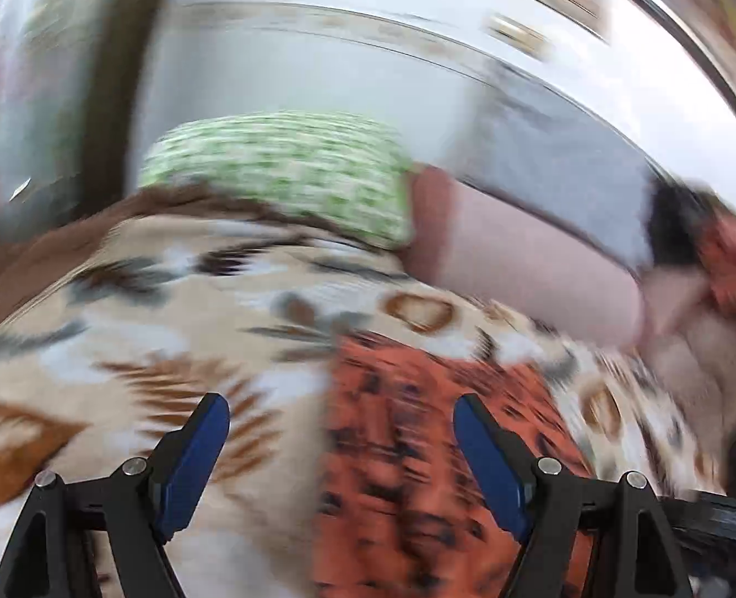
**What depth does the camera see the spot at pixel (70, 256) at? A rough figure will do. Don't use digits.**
three hundred four millimetres

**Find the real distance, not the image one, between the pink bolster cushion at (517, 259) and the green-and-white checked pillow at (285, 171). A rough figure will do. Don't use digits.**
five hundred six millimetres

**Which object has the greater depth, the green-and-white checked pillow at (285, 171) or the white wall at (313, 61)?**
the white wall

